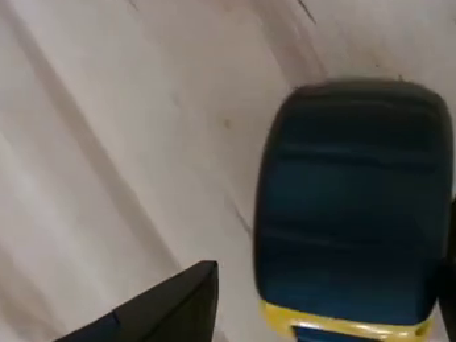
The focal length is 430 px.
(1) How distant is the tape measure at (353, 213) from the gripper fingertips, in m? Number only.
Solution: 0.019
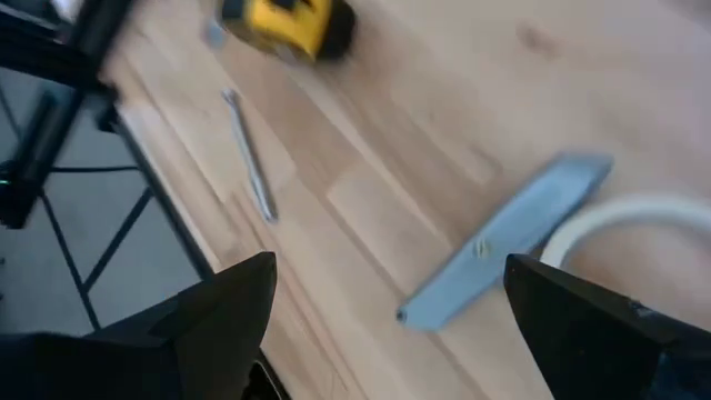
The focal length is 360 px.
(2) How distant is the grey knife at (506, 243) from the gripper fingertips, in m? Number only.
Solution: 0.120
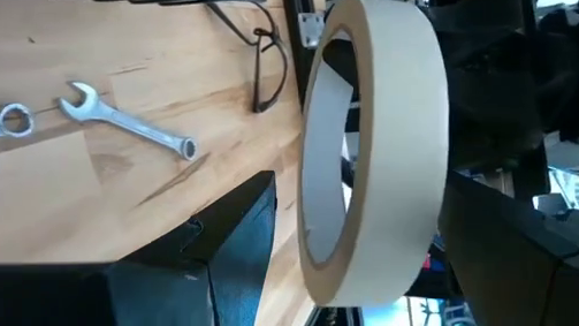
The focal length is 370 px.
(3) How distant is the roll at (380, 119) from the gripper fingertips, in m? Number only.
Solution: 0.034
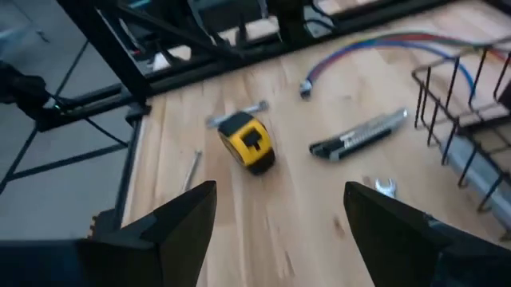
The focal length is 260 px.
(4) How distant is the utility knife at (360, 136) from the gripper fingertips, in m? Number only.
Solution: 0.291
